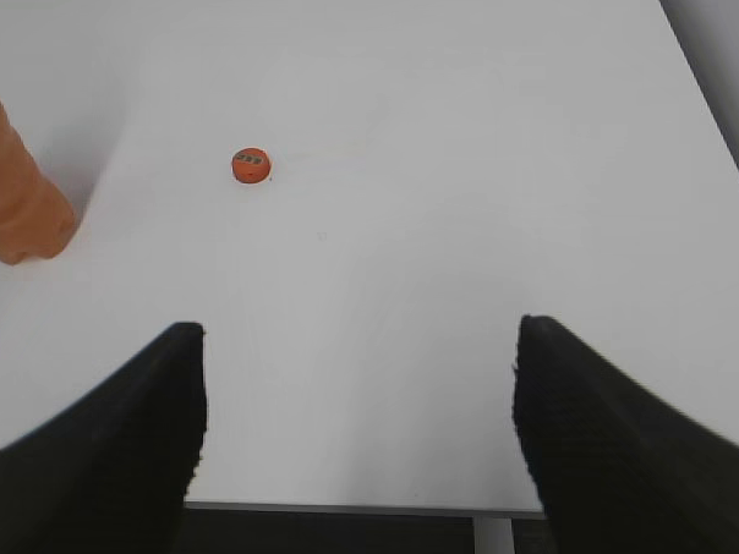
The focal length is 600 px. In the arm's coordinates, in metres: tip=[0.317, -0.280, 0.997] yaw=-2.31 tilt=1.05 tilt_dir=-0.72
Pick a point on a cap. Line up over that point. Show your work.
Cap: pixel (252, 163)
Going straight down, the gripper lands: below the image
Offset right in the image ~ -0.088 m
Offset up in the image ~ 0.277 m
Image right, in the arm's axes = (cos(yaw), sin(yaw)) = (cos(-2.31), sin(-2.31)) = (-0.674, -0.739)
Image up, in the arm's axes = (-sin(yaw), cos(yaw)) = (0.739, -0.674)
Move = offset right * image right + offset up * image up = -0.088 * (-0.674, -0.739) + 0.277 * (0.739, -0.674) = (0.264, -0.122) m
Target = tip + move = (0.317, -0.280) + (0.264, -0.122) = (0.581, -0.402) m
Length of the move = sqrt(0.264**2 + (-0.122)**2) = 0.291 m
Lined up to begin with (within 0.02 m)? 0.291 >= 0.02, so no
